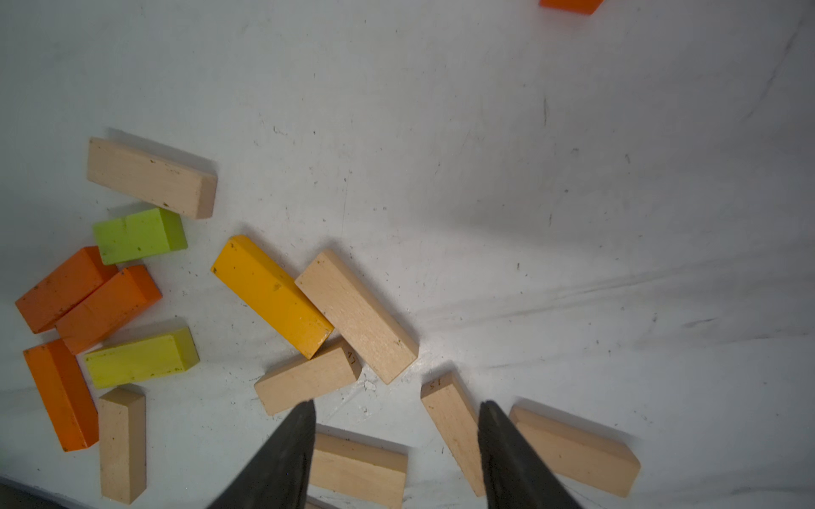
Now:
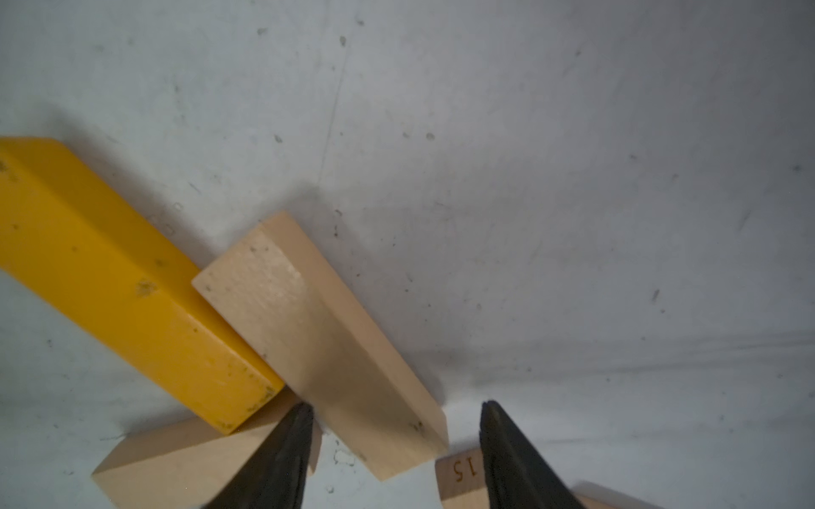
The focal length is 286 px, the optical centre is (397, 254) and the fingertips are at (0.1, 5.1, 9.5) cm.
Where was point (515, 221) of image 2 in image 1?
[431, 238]
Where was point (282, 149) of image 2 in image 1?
[325, 224]
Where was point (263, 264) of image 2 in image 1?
[323, 268]
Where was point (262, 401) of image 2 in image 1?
[323, 338]
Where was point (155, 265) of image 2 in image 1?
[280, 277]
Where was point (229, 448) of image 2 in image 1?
[313, 365]
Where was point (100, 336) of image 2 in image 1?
[259, 311]
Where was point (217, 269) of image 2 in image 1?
[304, 273]
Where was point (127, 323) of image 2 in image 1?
[270, 303]
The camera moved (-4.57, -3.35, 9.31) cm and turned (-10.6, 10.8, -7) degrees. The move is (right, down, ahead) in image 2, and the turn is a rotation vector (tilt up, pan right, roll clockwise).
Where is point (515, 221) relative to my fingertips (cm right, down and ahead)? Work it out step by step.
Same point in image 1: (431, 238)
Lens distortion: small
Without the rotation = (431, 238) rotated by (10.6, -10.8, 7) degrees = (382, 185)
Disparity in x = 382 - 515 = -133 px
Pixels from centre = 382 - 397 = -15 px
Depth = (focal length * move right - pixels from centre * move ahead) / disparity = (286 * (-4.57) - (-15) * 9.31) / (-133) = (-1307.02 - (-139.65)) / (-133) = -1167.37 / (-133) = 8.8 cm
Right of the camera = (x - centre x) * depth / focal length = (515 - 397) * 8.8 / 286 = 3.6 cm
Down from the camera = (y - centre y) * depth / focal length = (221 - 254) * 8.8 / 286 = -1.0 cm
From the fingertips = (right, down, depth) - fingertips = (3.6, -1.0, 8.8) - (0.1, 5.1, 9.5) = (3.5, -6.1, -0.7) cm
Between the fingers? no
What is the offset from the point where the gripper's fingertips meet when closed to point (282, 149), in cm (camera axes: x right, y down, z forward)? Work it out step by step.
Same point in image 1: (325, 224)
Lens distortion: small
Without the rotation = (325, 224) rotated by (10.6, -10.8, 7) degrees = (268, 151)
Disparity in x = 268 - 282 = -14 px
Pixels from centre = 268 - 397 = -129 px
Depth = (focal length * move right - pixels from centre * move ahead) / disparity = (286 * (-4.57) - (-129) * 9.31) / (-14) = (-1307.02 - (-1200.99)) / (-14) = -106.03 / (-14) = 7.6 cm
Right of the camera ≈ -3.1 cm
Down from the camera ≈ -2.6 cm
From the fingertips = (right, down, depth) - fingertips = (-3.1, -2.6, 7.6) - (0.1, 5.1, 9.5) = (-3.2, -7.7, -1.9) cm
Between the fingers? no
